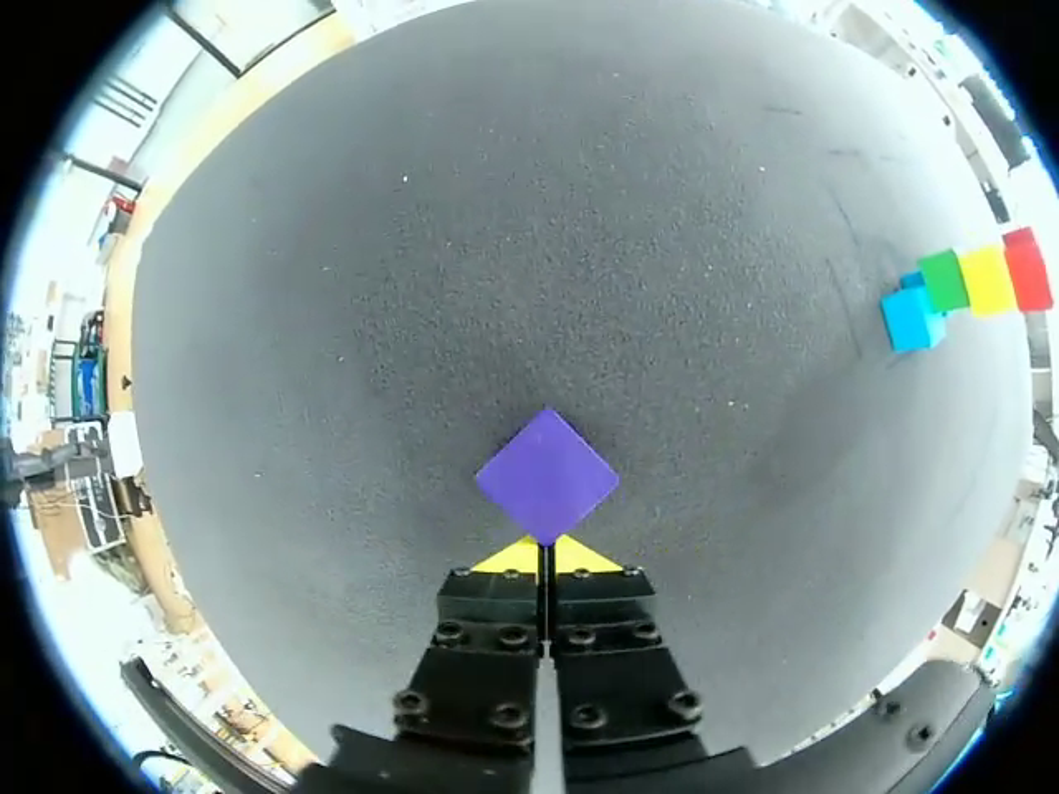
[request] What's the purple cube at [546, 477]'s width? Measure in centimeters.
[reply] Around 3.1 centimeters across.
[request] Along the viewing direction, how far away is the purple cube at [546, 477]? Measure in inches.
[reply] Its depth is about 3.8 inches.
